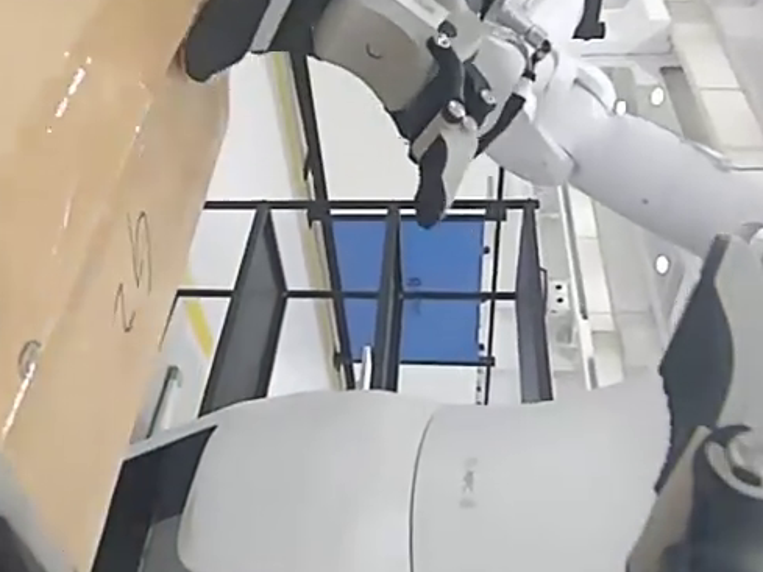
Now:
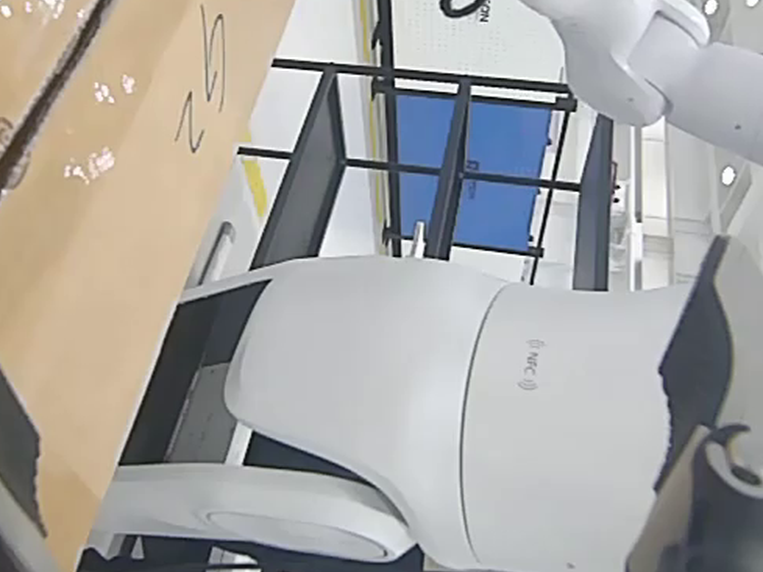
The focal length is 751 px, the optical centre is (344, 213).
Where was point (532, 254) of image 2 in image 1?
[484, 363]
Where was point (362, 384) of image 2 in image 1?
[312, 521]
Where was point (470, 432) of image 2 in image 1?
[419, 557]
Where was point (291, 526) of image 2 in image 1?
out of view
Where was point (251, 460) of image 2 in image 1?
out of view
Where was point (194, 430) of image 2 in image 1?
out of view
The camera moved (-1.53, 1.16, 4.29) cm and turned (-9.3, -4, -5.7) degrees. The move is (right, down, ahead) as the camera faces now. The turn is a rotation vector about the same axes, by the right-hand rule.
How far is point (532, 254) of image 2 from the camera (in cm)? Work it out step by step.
Same point in image 1: (484, 363)
Lens distortion: small
Without the rotation = (484, 363) rotated by (9.3, 4, 5.7) degrees = (526, 256)
Disparity in x = 526 - 532 = -6 px, too small to triangulate
Depth ~ 348.8 cm
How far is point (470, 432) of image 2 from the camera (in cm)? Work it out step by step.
Same point in image 1: (419, 557)
Lens distortion: small
Without the rotation = (419, 557) rotated by (9.3, 4, 5.7) degrees = (439, 429)
Disparity in x = 439 - 470 = -31 px
Pixels from centre = 439 - 344 = 95 px
Depth = (focal length * move right - pixels from centre * move ahead) / disparity = (751 * (-1.53) - 95 * 4.29) / (-31) = (-1149.03 - 407.55) / (-31) = -1556.58 / (-31) = 50.2 cm
